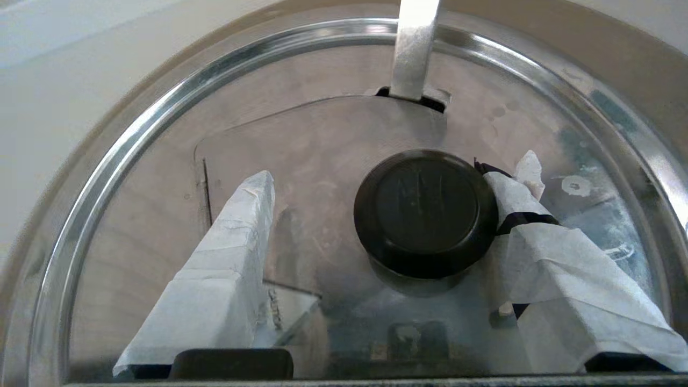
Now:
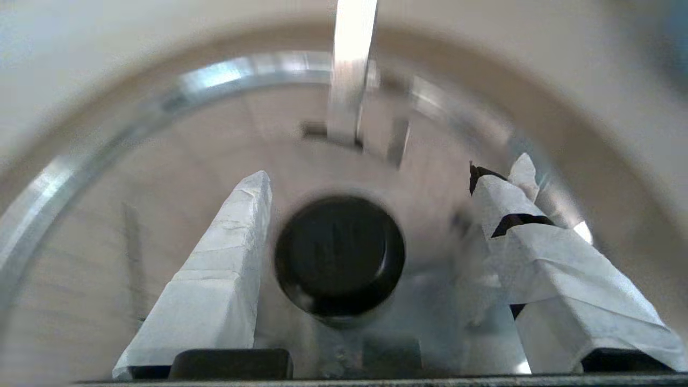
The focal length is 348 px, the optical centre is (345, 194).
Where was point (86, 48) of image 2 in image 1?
[160, 18]
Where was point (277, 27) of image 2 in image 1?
out of view
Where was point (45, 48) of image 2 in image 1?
[121, 20]
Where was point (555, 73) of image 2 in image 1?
[671, 29]
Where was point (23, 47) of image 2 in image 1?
[102, 20]
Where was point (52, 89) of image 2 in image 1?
[130, 59]
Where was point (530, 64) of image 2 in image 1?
[639, 20]
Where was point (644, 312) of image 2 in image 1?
on the gripper
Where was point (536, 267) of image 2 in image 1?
on the gripper
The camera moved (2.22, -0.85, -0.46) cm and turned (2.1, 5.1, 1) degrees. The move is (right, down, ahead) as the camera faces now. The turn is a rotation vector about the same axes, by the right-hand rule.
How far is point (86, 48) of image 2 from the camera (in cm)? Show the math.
Match in image 1: (160, 18)
Lens distortion: small
Without the rotation = (160, 18) rotated by (-2.1, -5.1, -1) degrees = (119, 28)
Disparity in x = 119 - 86 = 33 px
Pixels from centre = 119 - 345 = -226 px
Depth = (focal length × move right - pixels from centre × move ahead) / disparity = (348 × 2.22 - (-226) × (-0.46)) / 33 = (772.56 - 103.96) / 33 = 668.6 / 33 = 20.3 cm
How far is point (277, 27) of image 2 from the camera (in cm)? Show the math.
Match in image 1: out of view, so can't triangulate
Estimated depth ≈ 18.8 cm
